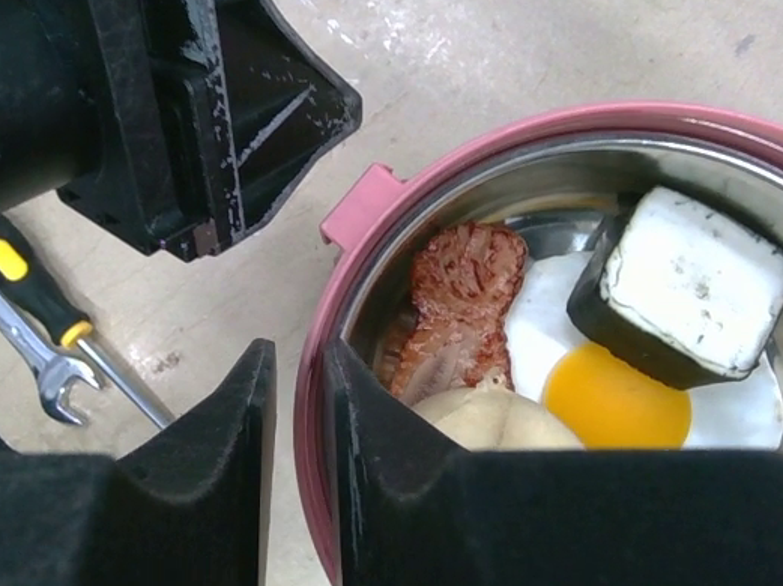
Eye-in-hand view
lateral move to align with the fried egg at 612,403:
86 mm to the right
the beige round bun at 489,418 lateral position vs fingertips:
44 mm to the right
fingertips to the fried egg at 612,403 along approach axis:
10 mm
